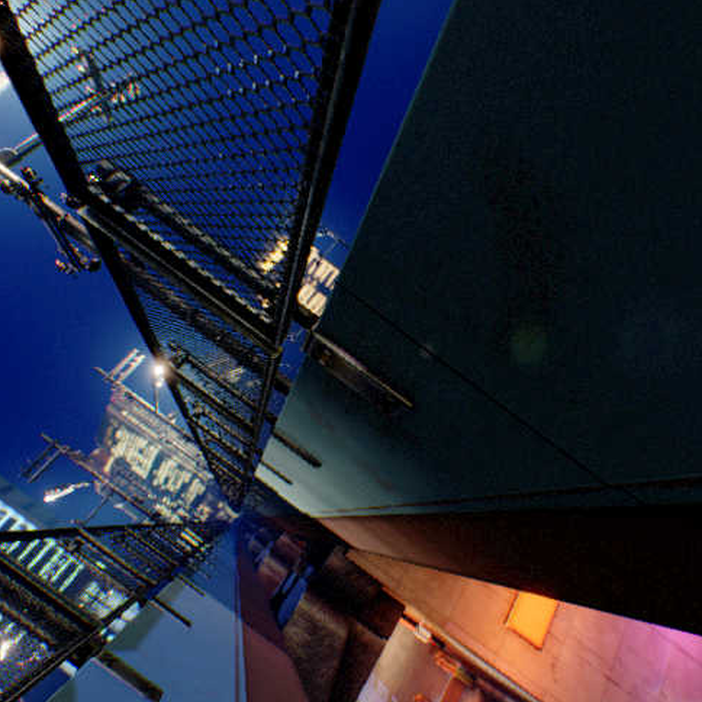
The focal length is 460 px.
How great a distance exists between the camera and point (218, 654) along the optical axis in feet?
17.5

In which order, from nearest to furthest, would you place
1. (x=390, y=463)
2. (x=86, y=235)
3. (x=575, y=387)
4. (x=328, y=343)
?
(x=575, y=387), (x=328, y=343), (x=390, y=463), (x=86, y=235)

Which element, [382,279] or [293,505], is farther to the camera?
[293,505]

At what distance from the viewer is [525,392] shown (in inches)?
59.9

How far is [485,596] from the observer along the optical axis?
11675mm

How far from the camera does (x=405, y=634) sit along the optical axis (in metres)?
25.7

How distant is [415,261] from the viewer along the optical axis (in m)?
1.35

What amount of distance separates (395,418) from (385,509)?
2551mm

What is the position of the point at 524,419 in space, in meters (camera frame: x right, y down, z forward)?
(0.63, 0.25, 1.66)

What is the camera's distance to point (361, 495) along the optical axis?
452 cm

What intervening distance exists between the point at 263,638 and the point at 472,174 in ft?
30.1

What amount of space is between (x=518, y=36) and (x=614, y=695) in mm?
15709

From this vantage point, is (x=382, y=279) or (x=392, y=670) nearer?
(x=382, y=279)

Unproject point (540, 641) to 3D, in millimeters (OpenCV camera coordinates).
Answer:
(4830, 7383, 11515)

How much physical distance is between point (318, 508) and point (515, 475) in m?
5.84

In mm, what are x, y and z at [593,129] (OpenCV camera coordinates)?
(423, -383, 792)

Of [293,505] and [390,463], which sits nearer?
[390,463]

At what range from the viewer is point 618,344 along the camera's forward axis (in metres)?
1.13

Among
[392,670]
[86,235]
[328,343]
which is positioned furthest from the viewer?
[392,670]

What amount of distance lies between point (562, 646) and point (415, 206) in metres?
14.2

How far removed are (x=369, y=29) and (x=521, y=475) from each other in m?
1.82

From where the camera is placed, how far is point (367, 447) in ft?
10.2

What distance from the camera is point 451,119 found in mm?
938
